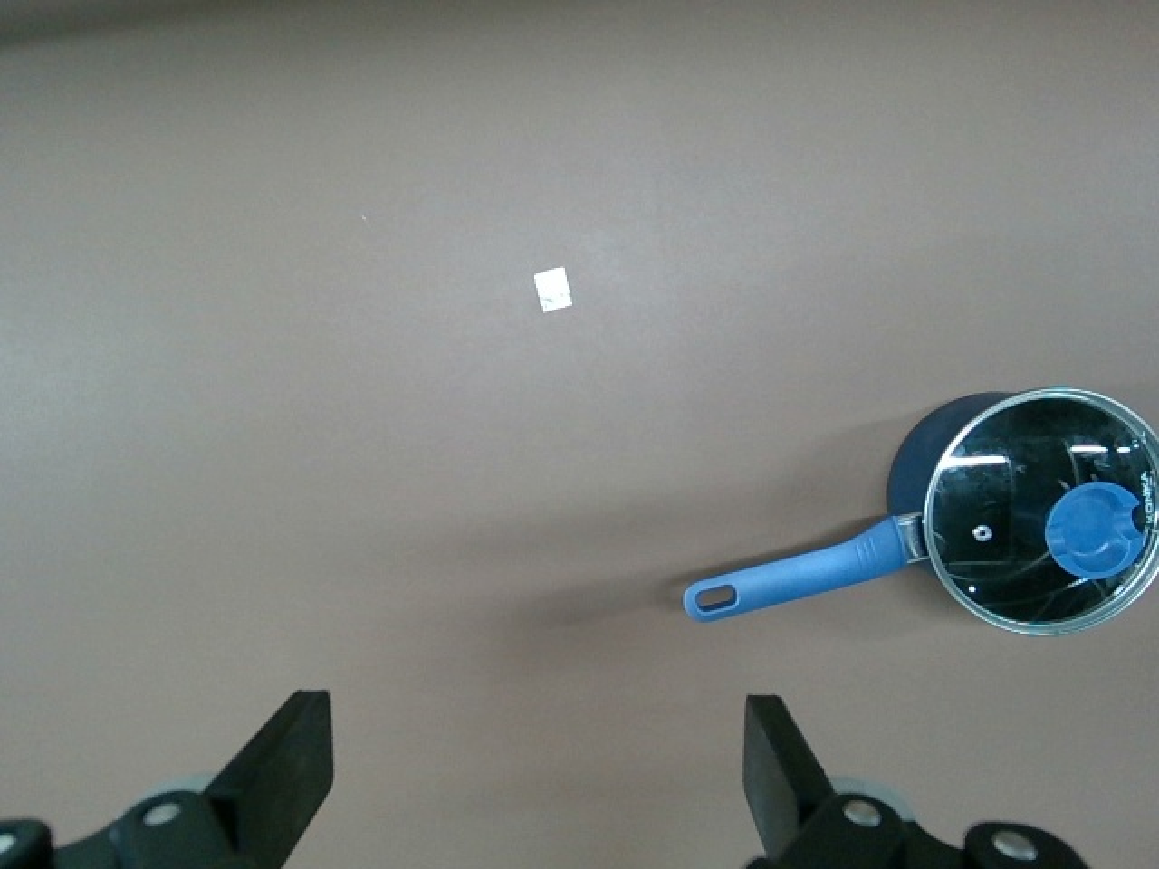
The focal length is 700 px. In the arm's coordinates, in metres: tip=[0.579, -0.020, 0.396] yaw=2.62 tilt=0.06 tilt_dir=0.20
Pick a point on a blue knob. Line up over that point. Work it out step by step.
Blue knob: at (1092, 534)
Going straight down, the gripper lands at: (594, 456)
Error right in the image ≈ 0.314 m
Error up in the image ≈ -0.037 m
Image right, in the arm's axes = (cos(yaw), sin(yaw)) = (cos(2.62), sin(2.62)) = (-0.867, 0.498)
Image up, in the arm's axes = (-sin(yaw), cos(yaw)) = (-0.498, -0.867)
Move = error right * image right + error up * image up = 0.314 * (-0.867, 0.498) + (-0.037) * (-0.498, -0.867) = (-0.254, 0.188) m
Target = tip + move = (0.579, -0.020) + (-0.254, 0.188) = (0.325, 0.168) m
Length of the move = sqrt((-0.254)^2 + 0.188^2) = 0.316 m
Lined up before moving (within 0.02 m)? 0.316 >= 0.02, so no
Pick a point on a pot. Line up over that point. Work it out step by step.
Pot: at (1020, 489)
Going straight down, the gripper lands at: (594, 456)
Error right in the image ≈ 0.292 m
Error up in the image ≈ -0.016 m
Image right, in the arm's axes = (cos(yaw), sin(yaw)) = (cos(2.62), sin(2.62)) = (-0.867, 0.498)
Image up, in the arm's axes = (-sin(yaw), cos(yaw)) = (-0.498, -0.867)
Move = error right * image right + error up * image up = 0.292 * (-0.867, 0.498) + (-0.016) * (-0.498, -0.867) = (-0.245, 0.159) m
Target = tip + move = (0.579, -0.020) + (-0.245, 0.159) = (0.334, 0.139) m
Length of the move = sqrt((-0.245)^2 + 0.159^2) = 0.292 m
Lined up before moving (within 0.02 m)? 0.292 >= 0.02, so no
